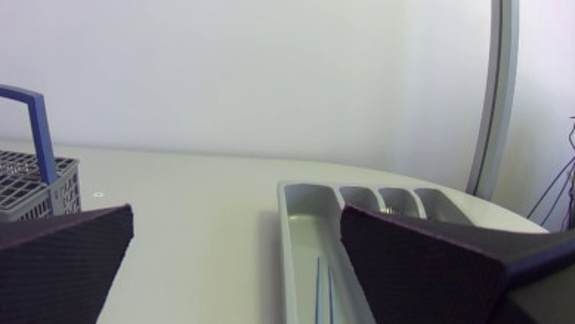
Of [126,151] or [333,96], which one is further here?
[333,96]

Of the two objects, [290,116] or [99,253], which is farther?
[290,116]

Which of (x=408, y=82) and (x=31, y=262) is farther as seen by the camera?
(x=408, y=82)

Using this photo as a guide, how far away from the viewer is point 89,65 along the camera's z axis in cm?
69.6

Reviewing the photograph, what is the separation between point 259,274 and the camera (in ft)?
1.26

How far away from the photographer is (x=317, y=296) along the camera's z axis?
35.0 centimetres

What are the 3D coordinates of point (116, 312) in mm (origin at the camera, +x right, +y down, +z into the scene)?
(-163, 155, 279)

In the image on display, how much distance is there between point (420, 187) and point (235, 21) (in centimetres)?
53.1

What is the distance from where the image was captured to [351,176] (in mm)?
735

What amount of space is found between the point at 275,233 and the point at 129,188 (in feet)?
0.92

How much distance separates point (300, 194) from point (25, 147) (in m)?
0.71

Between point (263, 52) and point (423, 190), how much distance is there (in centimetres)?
46.8

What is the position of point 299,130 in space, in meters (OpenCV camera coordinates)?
(0.029, -0.076, 0.825)

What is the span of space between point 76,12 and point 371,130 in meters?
0.81

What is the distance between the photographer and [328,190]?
51.1 cm

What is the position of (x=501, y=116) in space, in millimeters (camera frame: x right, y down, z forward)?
(463, -83, 610)

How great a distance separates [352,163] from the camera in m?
0.87

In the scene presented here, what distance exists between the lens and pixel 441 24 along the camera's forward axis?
2.572 feet

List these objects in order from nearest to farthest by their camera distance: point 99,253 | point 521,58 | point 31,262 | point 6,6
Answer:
point 31,262 → point 99,253 → point 6,6 → point 521,58

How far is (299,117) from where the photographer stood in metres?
0.81

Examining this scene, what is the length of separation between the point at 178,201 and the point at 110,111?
37.9 centimetres

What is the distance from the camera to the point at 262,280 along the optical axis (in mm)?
373

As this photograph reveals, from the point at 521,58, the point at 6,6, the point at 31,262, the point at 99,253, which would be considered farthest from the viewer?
the point at 521,58
